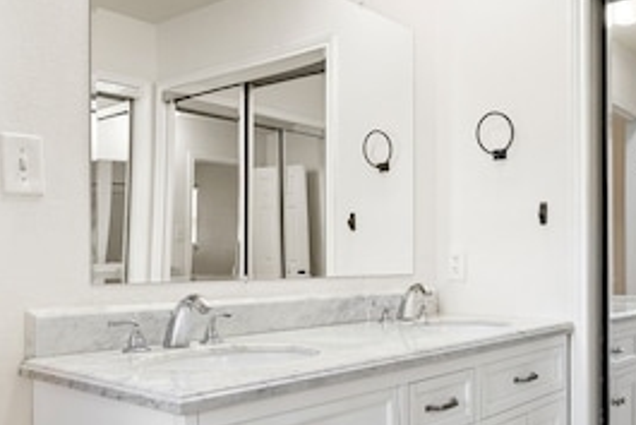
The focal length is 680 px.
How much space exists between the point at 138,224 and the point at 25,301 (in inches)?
14.1

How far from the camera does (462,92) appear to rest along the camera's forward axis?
2.62 m

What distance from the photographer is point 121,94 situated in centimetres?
182

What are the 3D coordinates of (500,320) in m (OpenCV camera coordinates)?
(0.64, 0.38, 2.29)

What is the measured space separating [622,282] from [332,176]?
1.09 meters

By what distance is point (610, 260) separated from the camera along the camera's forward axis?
228 cm

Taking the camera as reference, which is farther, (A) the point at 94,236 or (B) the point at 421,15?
(B) the point at 421,15

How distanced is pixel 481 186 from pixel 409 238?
34 centimetres

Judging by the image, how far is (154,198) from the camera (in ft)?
6.17

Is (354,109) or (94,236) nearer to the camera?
(94,236)

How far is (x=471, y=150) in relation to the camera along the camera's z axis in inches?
101

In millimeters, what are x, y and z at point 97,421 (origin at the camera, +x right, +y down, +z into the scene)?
(-407, 396, 1314)

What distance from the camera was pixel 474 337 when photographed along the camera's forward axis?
5.87 feet

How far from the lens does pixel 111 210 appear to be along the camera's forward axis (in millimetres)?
1750

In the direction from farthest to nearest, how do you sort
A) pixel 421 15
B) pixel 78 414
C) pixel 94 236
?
pixel 421 15 → pixel 94 236 → pixel 78 414

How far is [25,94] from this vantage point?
1596 mm

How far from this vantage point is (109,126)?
178cm

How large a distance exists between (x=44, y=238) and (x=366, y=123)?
120 centimetres

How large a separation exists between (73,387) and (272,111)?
1.11 meters

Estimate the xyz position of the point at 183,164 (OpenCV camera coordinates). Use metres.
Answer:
(-0.36, -0.13, 2.00)

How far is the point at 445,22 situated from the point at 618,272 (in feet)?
3.82

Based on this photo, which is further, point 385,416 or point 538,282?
point 538,282

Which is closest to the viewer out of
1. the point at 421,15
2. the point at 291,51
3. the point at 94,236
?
the point at 94,236
